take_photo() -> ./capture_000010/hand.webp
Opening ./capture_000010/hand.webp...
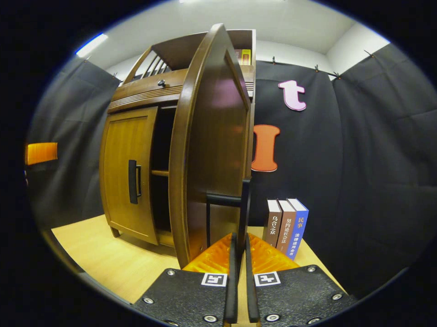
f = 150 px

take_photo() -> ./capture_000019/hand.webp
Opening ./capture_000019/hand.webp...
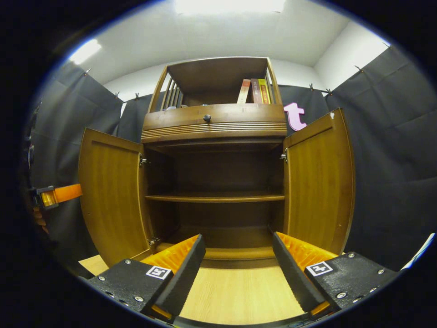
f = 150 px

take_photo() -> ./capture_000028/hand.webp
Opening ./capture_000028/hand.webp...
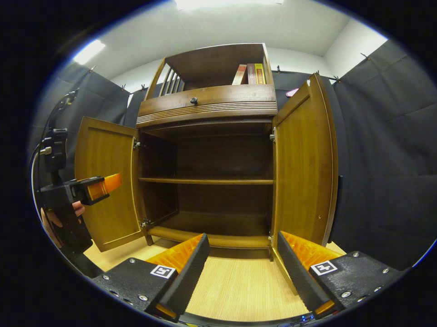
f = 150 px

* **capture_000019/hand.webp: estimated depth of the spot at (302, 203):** 36.3 centimeters
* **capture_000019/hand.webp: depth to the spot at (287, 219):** 45.1 centimeters
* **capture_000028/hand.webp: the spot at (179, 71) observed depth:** 81.3 centimeters
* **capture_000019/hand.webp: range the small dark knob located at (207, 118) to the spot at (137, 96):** 130.3 centimeters
